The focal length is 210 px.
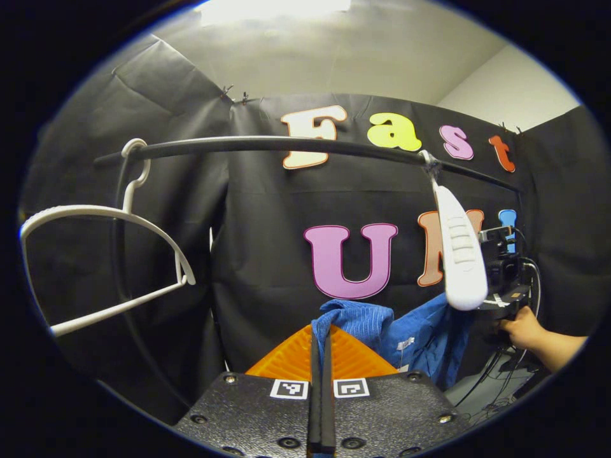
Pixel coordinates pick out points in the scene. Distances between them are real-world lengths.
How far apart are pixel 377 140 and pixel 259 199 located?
1.624 feet

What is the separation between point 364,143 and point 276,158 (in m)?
0.326

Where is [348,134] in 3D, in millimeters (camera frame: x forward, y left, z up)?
(677, -155, 404)

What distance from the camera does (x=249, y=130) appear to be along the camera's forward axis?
2.333 ft

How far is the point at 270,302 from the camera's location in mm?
607

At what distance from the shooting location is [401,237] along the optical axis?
62.3cm

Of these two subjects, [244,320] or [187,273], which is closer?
[187,273]

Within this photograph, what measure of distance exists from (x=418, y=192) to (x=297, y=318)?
0.640 metres

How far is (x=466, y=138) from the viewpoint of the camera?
0.658 m

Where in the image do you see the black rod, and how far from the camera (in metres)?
(295, 145), 0.182 metres

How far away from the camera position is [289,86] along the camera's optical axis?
5.054 feet

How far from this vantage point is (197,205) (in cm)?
52.8

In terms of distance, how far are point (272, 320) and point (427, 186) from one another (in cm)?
75.4

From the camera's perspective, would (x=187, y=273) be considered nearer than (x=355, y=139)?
Yes

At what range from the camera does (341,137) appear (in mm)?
675

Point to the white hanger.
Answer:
(461, 254)

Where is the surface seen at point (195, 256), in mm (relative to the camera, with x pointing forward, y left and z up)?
(529, 322, -88)

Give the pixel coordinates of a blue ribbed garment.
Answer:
(422, 337)

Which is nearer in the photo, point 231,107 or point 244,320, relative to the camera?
point 244,320

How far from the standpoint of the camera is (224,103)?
672mm
